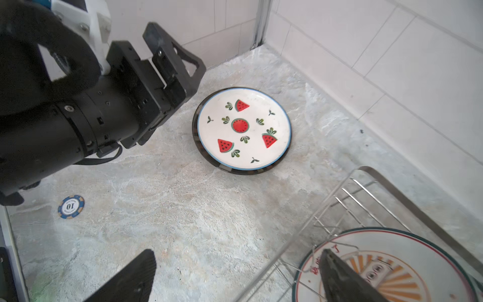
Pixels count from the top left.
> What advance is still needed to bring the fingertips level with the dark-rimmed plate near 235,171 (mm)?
226 mm.
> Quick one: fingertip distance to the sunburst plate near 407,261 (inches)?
9.9 in.
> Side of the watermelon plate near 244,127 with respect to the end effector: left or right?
Right.
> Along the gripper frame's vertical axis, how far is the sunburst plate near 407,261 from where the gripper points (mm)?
Down by 109 mm.
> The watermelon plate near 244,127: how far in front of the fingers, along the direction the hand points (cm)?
31.0 cm.
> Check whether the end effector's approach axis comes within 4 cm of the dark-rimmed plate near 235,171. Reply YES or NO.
NO.
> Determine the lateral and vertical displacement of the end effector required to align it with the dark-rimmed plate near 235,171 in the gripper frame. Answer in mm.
Left by 1 mm; down by 78 mm.
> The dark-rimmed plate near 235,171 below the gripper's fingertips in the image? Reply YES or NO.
NO.
